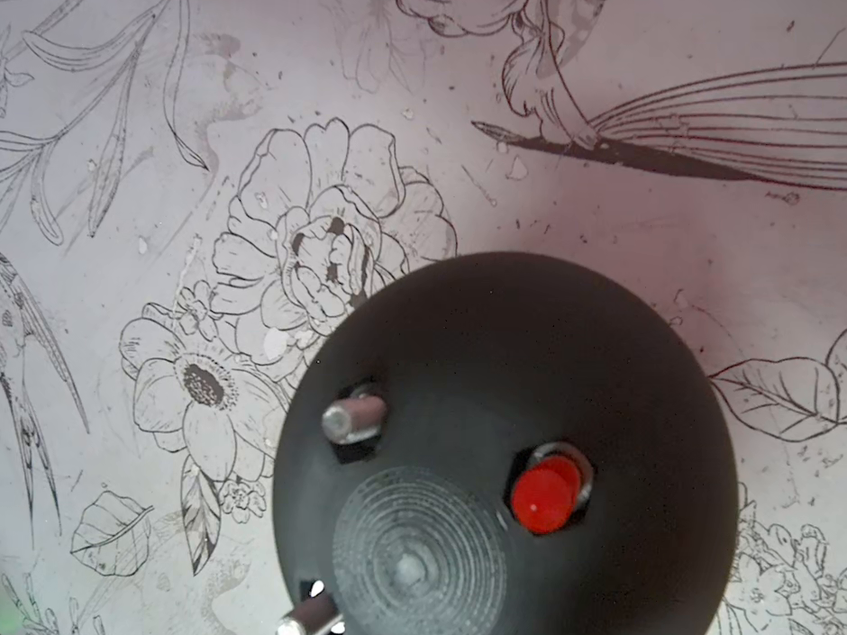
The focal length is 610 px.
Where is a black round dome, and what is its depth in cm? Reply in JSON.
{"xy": [511, 355], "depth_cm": 11.7}
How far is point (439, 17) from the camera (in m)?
0.221
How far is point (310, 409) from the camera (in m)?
0.132
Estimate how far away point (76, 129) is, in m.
0.278
